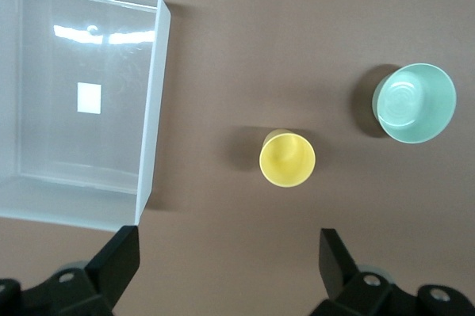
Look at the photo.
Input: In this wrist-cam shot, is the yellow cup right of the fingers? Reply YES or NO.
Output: YES
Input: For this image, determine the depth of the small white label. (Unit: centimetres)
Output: 47.3 cm
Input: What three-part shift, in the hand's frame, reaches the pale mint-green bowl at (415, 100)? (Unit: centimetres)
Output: right: 28.0 cm / up: 8.0 cm / forward: 34.1 cm
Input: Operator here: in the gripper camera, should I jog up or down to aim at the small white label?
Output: up
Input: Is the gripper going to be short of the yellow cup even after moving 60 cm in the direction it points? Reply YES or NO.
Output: NO
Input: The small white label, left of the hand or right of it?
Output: left
